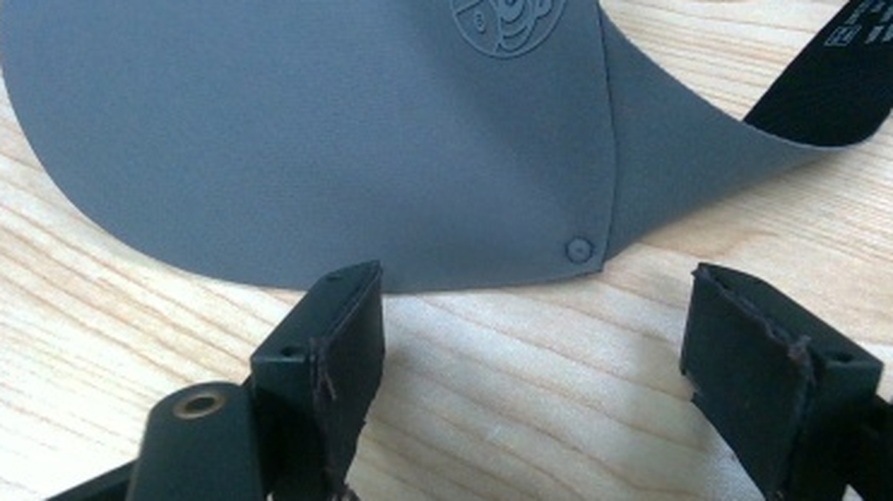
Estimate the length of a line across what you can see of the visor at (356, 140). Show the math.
Physical size ≈ 19.0 cm
Opposite edges: (32, 140), (862, 140)
Size in the image = 862 - 32 = 830 px
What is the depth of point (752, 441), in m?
0.075
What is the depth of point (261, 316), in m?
0.115
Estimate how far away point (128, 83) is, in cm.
11.1
